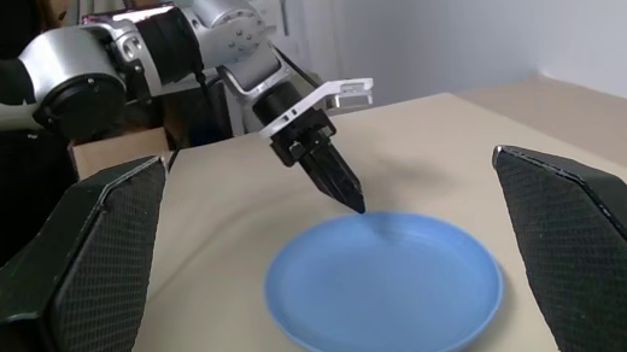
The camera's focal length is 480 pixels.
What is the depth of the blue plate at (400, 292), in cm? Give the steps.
Actual size ≈ 17.5 cm
Edges: (265, 292), (502, 292)
Apparent size = 502 - 265 = 237 px
Depth = focal length * actual size / apparent size = 480 * 17.5 / 237 = 35.4 cm
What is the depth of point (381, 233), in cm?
43.9
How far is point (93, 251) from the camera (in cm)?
6.6
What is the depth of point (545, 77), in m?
0.838
